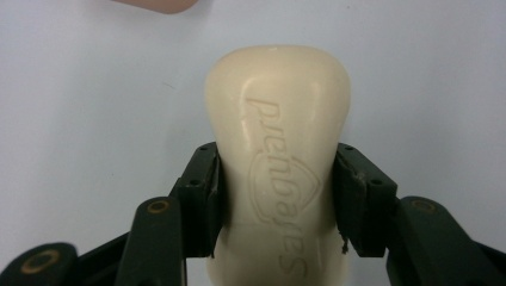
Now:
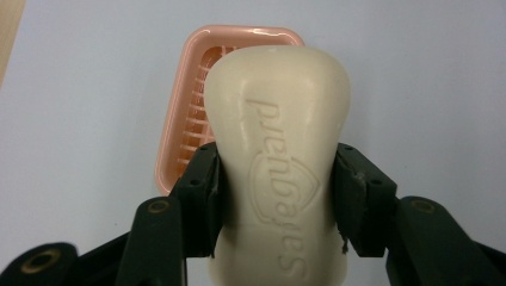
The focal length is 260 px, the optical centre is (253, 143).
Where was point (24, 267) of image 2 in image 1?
on the gripper
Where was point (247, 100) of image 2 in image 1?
moved
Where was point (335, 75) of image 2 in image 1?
moved
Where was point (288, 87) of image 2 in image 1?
moved
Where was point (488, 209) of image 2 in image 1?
[411, 10]
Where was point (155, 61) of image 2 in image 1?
out of view
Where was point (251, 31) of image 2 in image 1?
out of view
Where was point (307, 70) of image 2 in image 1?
moved
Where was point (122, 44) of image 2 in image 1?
out of view
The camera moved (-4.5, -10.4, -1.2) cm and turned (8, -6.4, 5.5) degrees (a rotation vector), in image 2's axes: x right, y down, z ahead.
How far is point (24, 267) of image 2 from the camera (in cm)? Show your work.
Same point in image 1: it moves with the camera, so can't triangulate
Depth by eye ≈ 5.2 cm
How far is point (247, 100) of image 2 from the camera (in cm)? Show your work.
Same point in image 1: it moved, so can't triangulate
Depth by eye ≈ 8.3 cm
